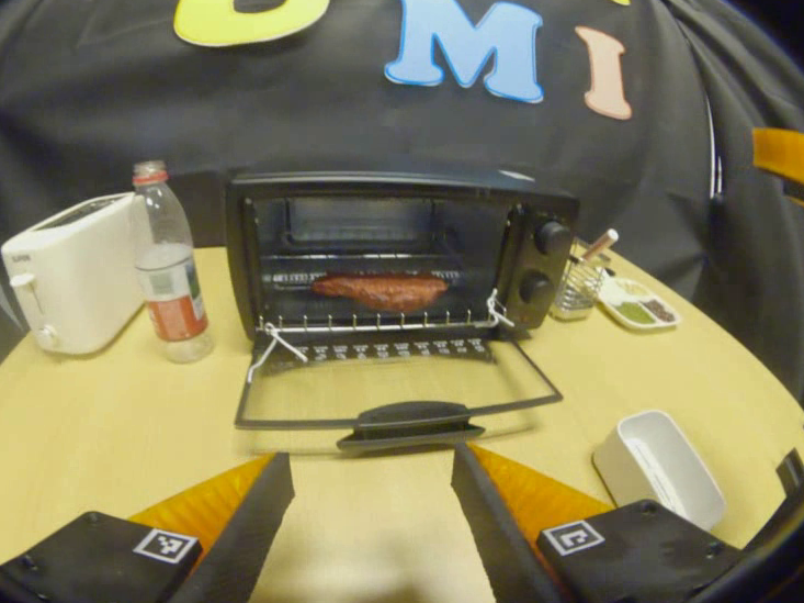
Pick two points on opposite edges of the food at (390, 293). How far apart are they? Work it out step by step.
Real size ≈ 12.7 cm
Opposite edges: (318, 293), (441, 293)
Apparent size = 441 - 318 = 123 px
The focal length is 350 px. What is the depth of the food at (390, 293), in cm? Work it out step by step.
Depth = focal length * real size / apparent size = 350 * 12.7 / 123 = 36.1 cm
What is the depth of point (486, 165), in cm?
66.2
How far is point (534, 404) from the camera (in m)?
0.260
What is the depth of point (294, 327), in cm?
36.7
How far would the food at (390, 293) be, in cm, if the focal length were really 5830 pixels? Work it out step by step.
Depth = focal length * real size / apparent size = 5830 * 12.7 / 123 = 602.0 cm
